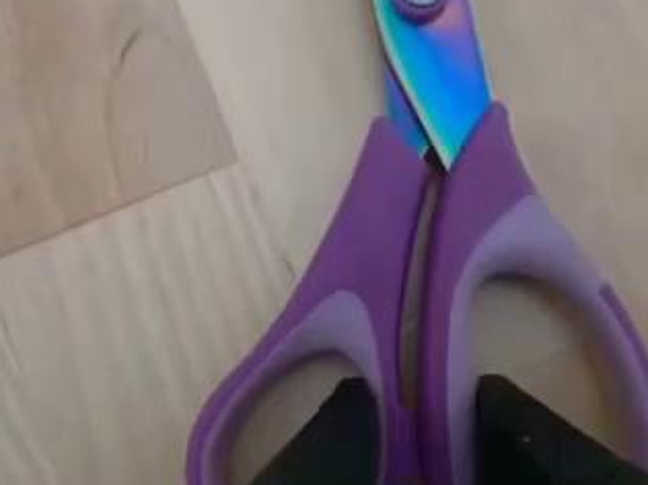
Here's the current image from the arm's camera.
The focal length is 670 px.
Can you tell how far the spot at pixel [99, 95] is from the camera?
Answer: In camera coordinates, the spot at pixel [99, 95] has a depth of 111 mm.
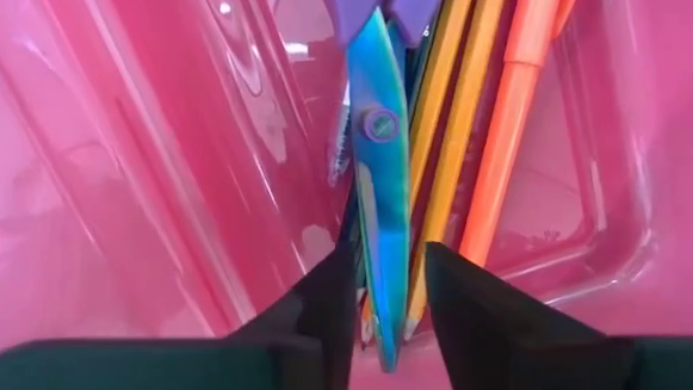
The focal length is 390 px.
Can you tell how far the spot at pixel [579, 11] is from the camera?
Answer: In camera coordinates, the spot at pixel [579, 11] has a depth of 117 mm.
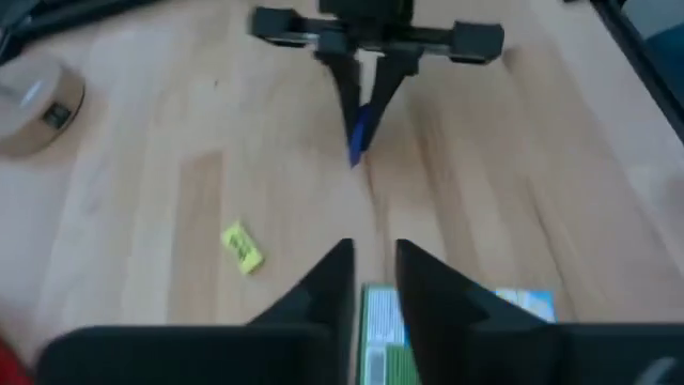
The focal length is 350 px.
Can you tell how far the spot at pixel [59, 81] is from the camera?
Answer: In camera coordinates, the spot at pixel [59, 81] has a depth of 411 mm.
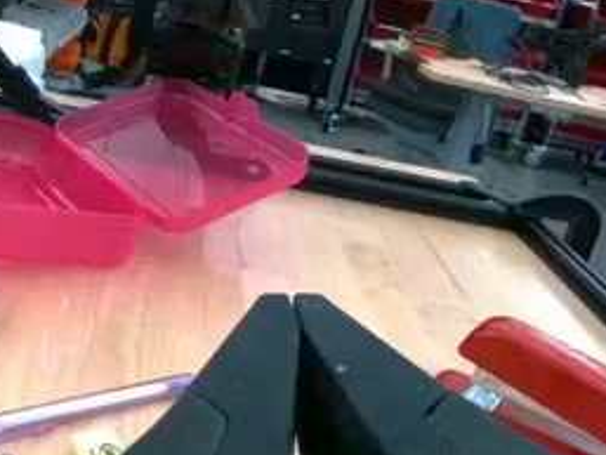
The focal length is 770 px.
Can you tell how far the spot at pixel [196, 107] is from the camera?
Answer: In camera coordinates, the spot at pixel [196, 107] has a depth of 680 mm.
